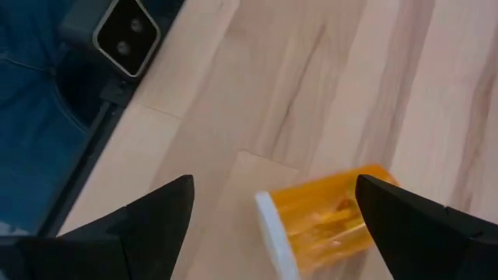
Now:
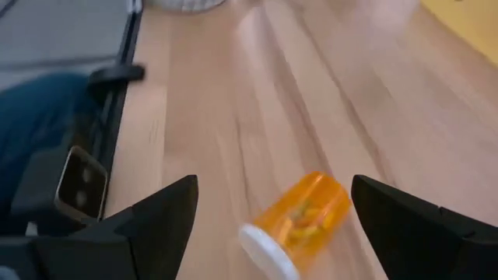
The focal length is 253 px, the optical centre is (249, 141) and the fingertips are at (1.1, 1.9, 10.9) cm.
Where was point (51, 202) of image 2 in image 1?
[90, 41]
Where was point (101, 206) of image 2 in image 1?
[144, 63]
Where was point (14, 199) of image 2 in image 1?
[63, 21]
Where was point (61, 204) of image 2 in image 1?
[99, 48]
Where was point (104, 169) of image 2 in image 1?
[157, 26]
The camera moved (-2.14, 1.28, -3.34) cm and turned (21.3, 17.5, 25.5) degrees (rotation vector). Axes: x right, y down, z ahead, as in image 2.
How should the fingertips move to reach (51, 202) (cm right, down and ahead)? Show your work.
In image 1: (90, 41)
Lens distortion: small
With the camera's turn undone = (90, 41) rotated by (-21.3, -17.5, -25.5) degrees = (-56, 241)
Shift in x = -56 - 51 = -107 px
Pixels from centre = -56 - 249 = -305 px
Depth = (focal length × move right - pixels from centre × move ahead) / shift = (253 × (-2.14) - (-305) × (-3.34)) / (-107) = (-541.42 - 1018.7) / (-107) = -1560.12 / (-107) = 14.6 cm
Right of the camera ≈ -11.6 cm
Down from the camera ≈ 3.6 cm
Offset = (right, down, depth) - fingertips = (-11.6, 3.6, 14.6) - (1.1, 1.9, 10.9) = (-12.7, 1.7, 3.7) cm
Would the fingertips close on that exact spot? no
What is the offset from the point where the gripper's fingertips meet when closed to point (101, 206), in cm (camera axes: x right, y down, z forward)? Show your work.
In image 1: (144, 63)
Lens distortion: small
With the camera's turn undone = (144, 63) rotated by (-21.3, -17.5, -25.5) degrees = (32, 234)
Shift in x = 32 - 101 = -69 px
Pixels from centre = 32 - 249 = -217 px
Depth = (focal length × move right - pixels from centre × move ahead) / shift = (253 × (-2.14) - (-217) × (-3.34)) / (-69) = (-541.42 - 724.78) / (-69) = -1266.2 / (-69) = 18.4 cm
Right of the camera ≈ -10.9 cm
Down from the camera ≈ 4.8 cm
Offset = (right, down, depth) - fingertips = (-10.9, 4.8, 18.4) - (1.1, 1.9, 10.9) = (-12.0, 2.9, 7.5) cm
Would the fingertips close on that exact spot? no
